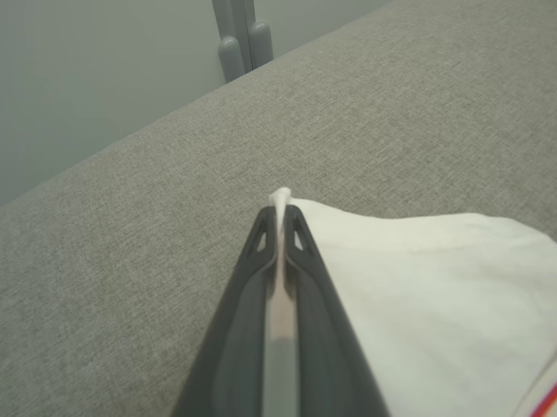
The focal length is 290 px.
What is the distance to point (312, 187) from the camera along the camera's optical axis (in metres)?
0.163

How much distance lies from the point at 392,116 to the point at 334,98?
0.044 metres

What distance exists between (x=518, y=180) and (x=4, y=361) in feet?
0.908

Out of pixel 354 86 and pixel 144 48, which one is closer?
pixel 354 86

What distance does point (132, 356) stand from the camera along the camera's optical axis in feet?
0.399

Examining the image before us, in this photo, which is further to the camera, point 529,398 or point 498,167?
point 498,167

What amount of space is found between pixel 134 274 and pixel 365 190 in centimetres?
13.1

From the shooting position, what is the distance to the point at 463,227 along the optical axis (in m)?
0.140

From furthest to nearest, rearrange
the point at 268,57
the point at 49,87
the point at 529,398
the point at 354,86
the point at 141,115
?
the point at 268,57 → the point at 141,115 → the point at 49,87 → the point at 354,86 → the point at 529,398

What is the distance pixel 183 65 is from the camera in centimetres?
42.8

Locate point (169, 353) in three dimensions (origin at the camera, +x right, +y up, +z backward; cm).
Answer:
(-4.7, -6.3, -12.1)

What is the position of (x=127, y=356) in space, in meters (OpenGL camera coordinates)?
(-0.066, -0.065, -0.122)

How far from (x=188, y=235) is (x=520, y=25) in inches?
13.25

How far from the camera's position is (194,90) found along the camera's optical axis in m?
0.468

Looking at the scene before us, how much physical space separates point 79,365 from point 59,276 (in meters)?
0.051

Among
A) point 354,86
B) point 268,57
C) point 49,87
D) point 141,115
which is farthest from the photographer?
point 268,57

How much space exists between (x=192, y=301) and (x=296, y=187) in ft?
0.268

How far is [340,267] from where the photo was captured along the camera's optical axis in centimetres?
12.8

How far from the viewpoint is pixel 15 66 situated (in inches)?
11.96

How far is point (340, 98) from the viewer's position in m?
0.206

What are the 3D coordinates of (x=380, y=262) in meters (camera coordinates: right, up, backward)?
(0.046, -0.024, -0.131)

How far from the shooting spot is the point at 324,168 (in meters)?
0.170
